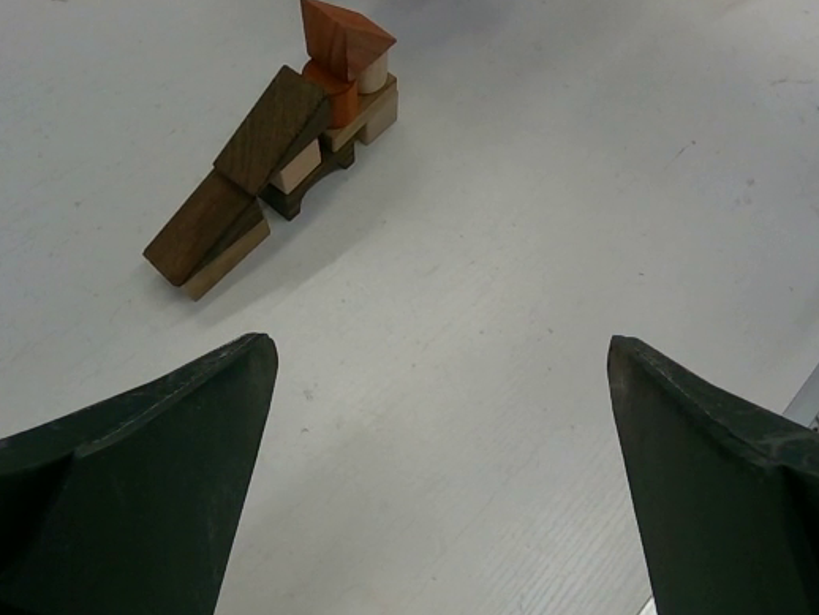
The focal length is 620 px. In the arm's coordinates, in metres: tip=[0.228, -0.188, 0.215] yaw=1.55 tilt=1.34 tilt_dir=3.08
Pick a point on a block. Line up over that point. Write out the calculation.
Block: pixel (214, 206)
Where the gripper would land: (400, 474)
Offset right in the picture ≈ -0.106 m
Offset up in the picture ≈ 0.125 m
Picture right, in the arm's axes = (cos(yaw), sin(yaw)) = (cos(1.55), sin(1.55)) = (0.021, 1.000)
Picture up, in the arm's axes = (-sin(yaw), cos(yaw)) = (-1.000, 0.021)
Move = offset right × picture right + offset up × picture up = -0.106 × (0.021, 1.000) + 0.125 × (-1.000, 0.021) = (-0.127, -0.103) m
Target = tip + move = (0.228, -0.188) + (-0.127, -0.103) = (0.101, -0.291) m
Length of the move = √((-0.127)² + (-0.103)²) = 0.164 m
Already lined up (within 0.02 m)? 0.164 ≥ 0.02, so no
